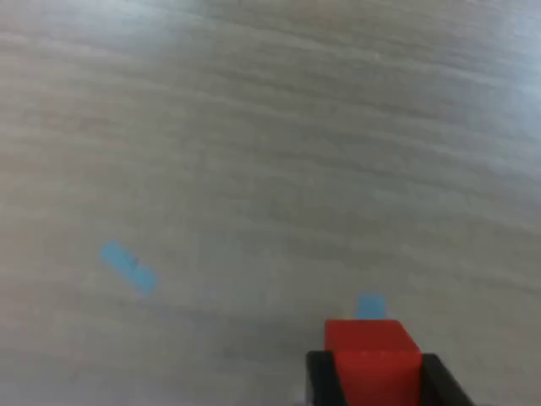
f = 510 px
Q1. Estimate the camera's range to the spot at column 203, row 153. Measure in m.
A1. 0.185 m

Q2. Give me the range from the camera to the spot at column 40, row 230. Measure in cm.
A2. 19.0 cm

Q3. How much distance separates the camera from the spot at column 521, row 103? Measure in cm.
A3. 18.3 cm

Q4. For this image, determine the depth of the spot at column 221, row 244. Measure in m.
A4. 0.193 m

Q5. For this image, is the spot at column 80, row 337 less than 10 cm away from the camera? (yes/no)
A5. no

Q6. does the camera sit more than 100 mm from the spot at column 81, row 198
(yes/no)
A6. yes

